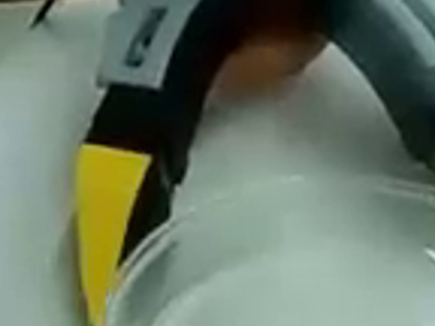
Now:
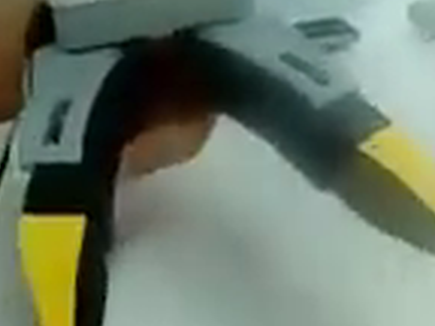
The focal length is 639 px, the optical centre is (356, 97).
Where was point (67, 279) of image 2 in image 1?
moved
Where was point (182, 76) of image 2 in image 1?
moved
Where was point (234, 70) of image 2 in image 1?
moved
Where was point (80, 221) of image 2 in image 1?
moved
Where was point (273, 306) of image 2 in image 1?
hidden
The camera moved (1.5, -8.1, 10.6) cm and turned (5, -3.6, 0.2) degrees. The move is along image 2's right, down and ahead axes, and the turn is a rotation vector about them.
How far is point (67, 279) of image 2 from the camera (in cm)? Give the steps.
Same point in image 1: it moved, so can't triangulate
Estimated depth ≈ 14.5 cm
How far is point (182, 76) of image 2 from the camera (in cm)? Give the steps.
Same point in image 1: it moved, so can't triangulate
Estimated depth ≈ 24.1 cm
